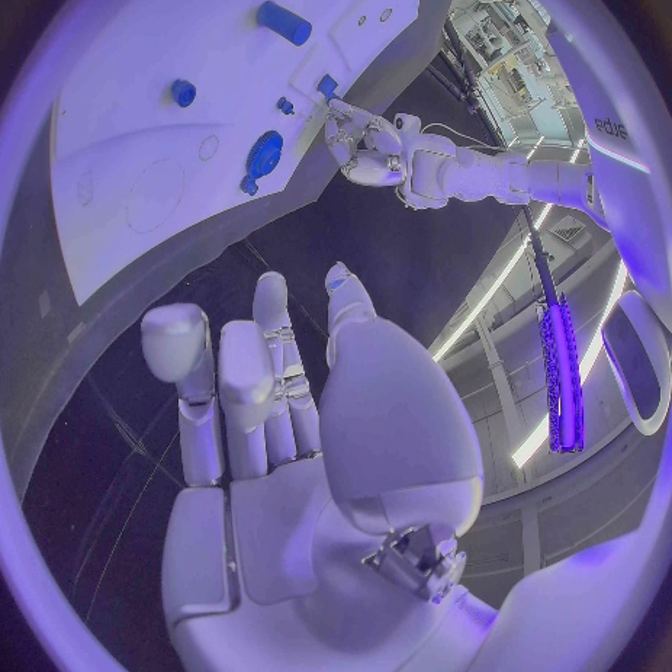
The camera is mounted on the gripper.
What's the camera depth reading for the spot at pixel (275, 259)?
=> 96.0 cm
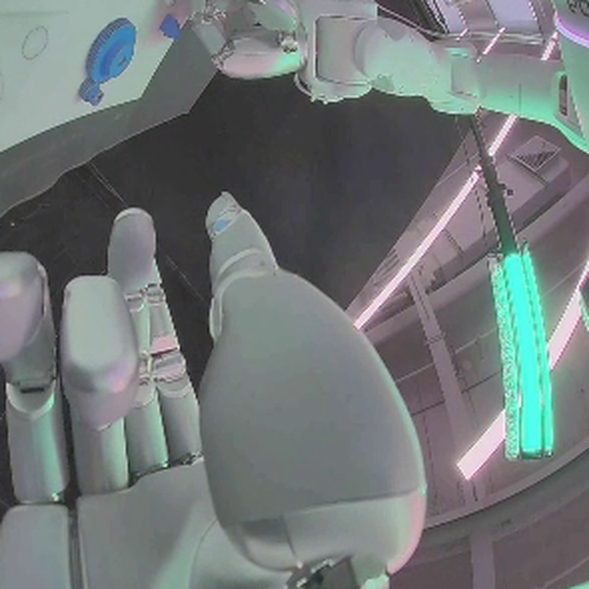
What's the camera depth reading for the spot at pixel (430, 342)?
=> 240.4 cm
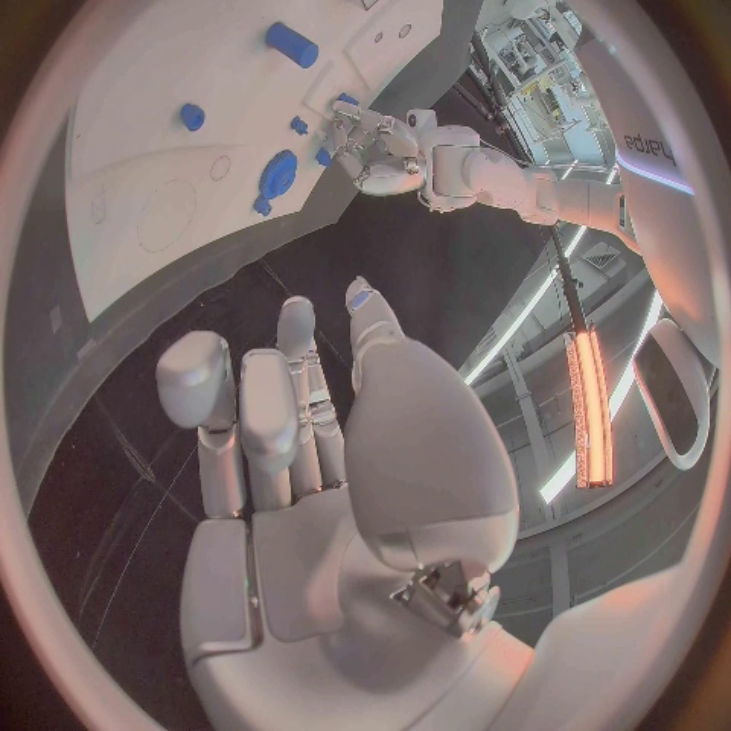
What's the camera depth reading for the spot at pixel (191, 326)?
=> 51.8 cm
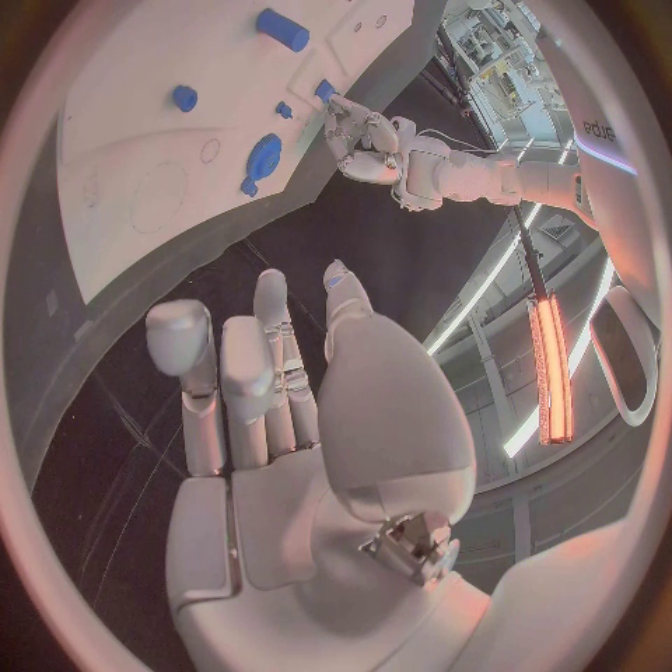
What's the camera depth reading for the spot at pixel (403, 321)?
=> 125.0 cm
